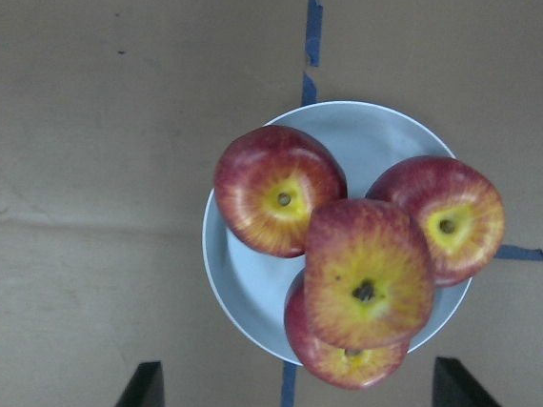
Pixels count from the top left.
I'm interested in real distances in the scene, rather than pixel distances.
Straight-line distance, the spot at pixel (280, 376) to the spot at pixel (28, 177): 23 cm.
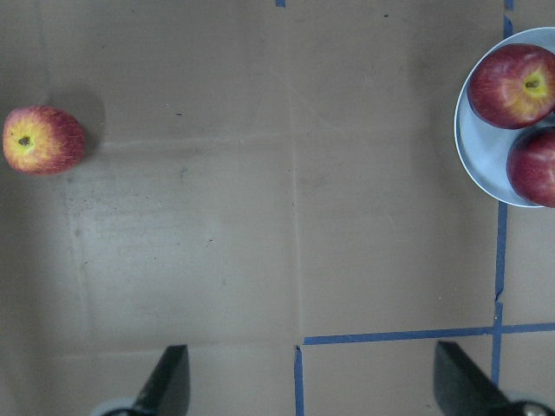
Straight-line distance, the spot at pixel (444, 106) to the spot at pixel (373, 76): 8 cm.
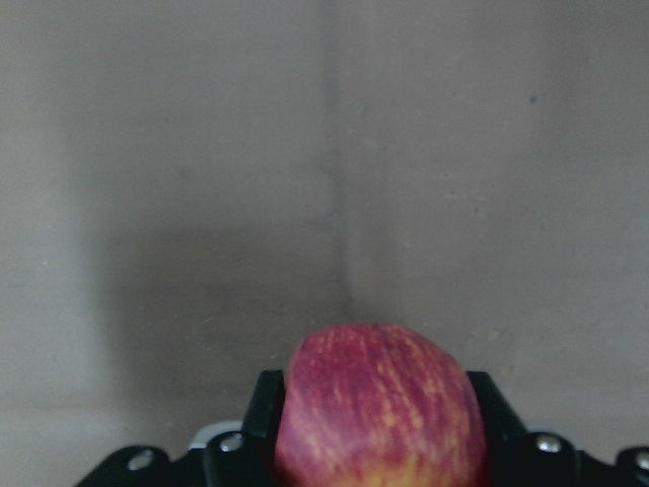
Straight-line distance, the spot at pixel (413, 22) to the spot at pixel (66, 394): 17 cm.
